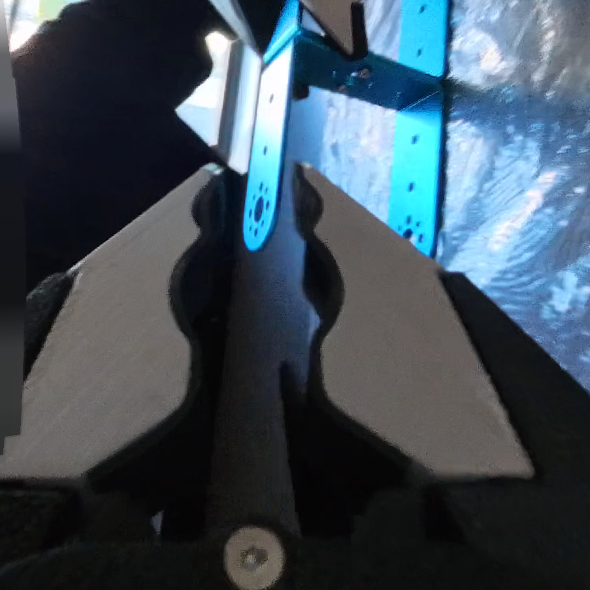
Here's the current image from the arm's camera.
Measured from the camera, pixel (345, 283) is 9.4 cm away.
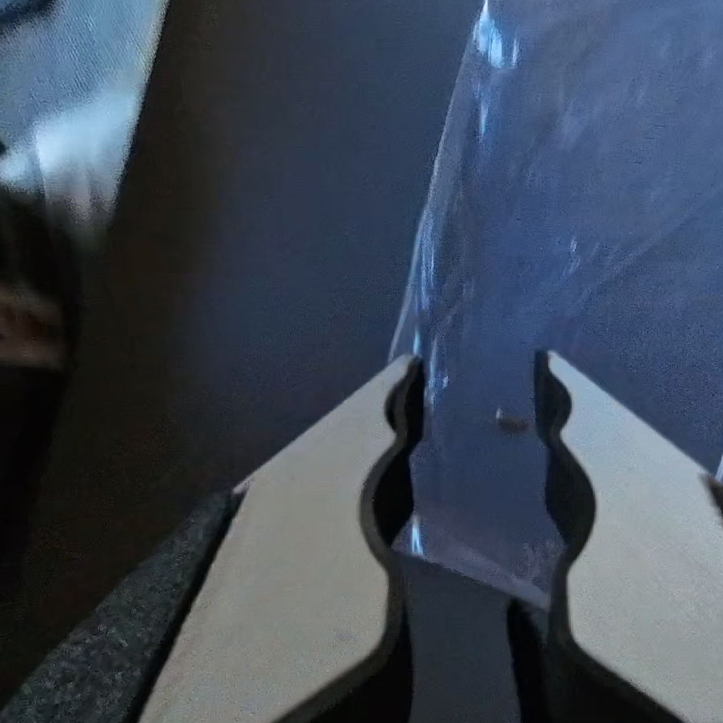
Measured from the camera, pixel (374, 230) is 24.4 cm away.
